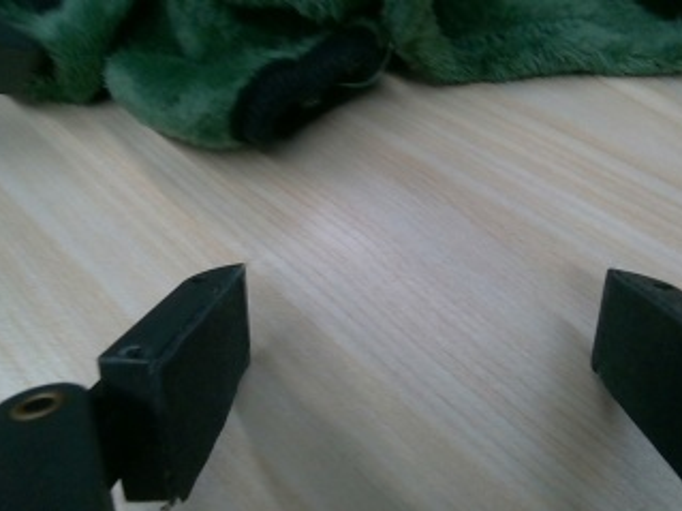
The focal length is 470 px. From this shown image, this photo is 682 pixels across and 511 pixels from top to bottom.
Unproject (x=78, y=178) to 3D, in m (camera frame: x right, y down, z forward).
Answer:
(-0.073, -0.022, 0.135)

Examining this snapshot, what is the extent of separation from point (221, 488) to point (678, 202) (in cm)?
13.3

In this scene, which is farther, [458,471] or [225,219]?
[225,219]

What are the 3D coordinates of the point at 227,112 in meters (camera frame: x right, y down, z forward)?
(-0.028, -0.036, 0.119)

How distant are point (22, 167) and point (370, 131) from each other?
100 millimetres

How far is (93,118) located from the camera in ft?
0.48

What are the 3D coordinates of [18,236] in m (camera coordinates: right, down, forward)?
(-0.084, -0.005, 0.127)

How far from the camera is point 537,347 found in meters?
0.10

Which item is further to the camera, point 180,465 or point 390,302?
point 390,302

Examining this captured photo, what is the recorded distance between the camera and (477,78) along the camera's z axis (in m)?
0.14

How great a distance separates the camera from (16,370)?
109 mm

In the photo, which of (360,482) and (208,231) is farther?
(208,231)

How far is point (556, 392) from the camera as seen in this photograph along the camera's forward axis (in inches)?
3.87

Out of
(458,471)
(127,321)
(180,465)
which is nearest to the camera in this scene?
(180,465)

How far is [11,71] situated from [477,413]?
0.15 metres

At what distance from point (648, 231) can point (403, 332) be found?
0.07 metres

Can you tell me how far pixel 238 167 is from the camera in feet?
0.44

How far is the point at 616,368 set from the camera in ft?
0.27

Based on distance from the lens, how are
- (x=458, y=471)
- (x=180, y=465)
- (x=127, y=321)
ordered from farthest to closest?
(x=127, y=321)
(x=458, y=471)
(x=180, y=465)

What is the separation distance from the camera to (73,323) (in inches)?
4.48

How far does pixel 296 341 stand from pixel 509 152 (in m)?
0.08

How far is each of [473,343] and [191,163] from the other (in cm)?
9.1

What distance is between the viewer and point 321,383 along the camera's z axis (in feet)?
0.34
